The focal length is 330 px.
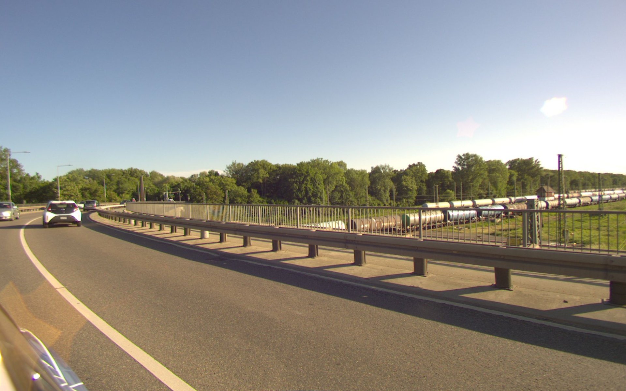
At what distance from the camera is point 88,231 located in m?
15.1

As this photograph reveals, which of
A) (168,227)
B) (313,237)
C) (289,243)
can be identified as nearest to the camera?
(313,237)

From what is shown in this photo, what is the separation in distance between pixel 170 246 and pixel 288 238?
15.3 ft

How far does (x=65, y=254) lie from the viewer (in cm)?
874

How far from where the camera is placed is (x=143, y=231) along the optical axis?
1402 centimetres

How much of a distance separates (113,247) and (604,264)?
37.4 feet

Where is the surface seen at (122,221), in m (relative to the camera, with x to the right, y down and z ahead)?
(-11.51, 1.62, 20.12)

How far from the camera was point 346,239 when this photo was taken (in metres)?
6.62

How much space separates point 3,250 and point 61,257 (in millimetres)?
2800

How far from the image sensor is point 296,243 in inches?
367

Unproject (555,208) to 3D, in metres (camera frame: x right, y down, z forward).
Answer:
(5.10, 0.29, 6.71)

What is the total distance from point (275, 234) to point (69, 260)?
16.1ft

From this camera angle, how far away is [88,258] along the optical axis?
7.98m

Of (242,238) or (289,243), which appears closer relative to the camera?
(289,243)

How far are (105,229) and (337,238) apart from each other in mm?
14407

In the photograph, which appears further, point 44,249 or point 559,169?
point 559,169

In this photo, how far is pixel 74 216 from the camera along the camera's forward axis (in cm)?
1755

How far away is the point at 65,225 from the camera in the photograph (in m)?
18.9

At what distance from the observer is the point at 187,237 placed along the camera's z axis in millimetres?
11574

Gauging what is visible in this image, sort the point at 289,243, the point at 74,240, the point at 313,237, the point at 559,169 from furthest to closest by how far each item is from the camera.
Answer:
1. the point at 559,169
2. the point at 74,240
3. the point at 289,243
4. the point at 313,237

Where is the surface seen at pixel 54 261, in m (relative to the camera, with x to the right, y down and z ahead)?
(-5.98, 1.53, 7.66)

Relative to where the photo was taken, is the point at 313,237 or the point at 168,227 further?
the point at 168,227

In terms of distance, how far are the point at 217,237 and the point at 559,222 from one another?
936cm
